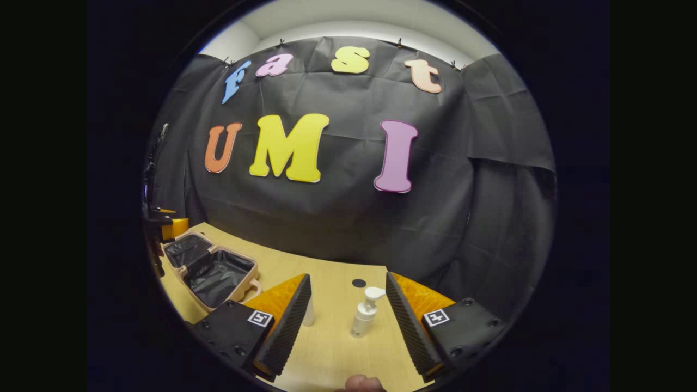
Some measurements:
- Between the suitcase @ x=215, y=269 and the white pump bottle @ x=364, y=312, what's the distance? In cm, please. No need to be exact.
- 54 cm.
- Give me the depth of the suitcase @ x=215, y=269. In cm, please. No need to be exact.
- 42 cm.
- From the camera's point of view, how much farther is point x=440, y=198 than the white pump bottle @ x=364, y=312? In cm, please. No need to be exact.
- 45 cm.
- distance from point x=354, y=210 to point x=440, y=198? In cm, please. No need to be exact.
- 42 cm.
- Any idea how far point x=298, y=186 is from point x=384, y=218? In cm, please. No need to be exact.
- 39 cm.
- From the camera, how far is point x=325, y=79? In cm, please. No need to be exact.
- 63 cm.
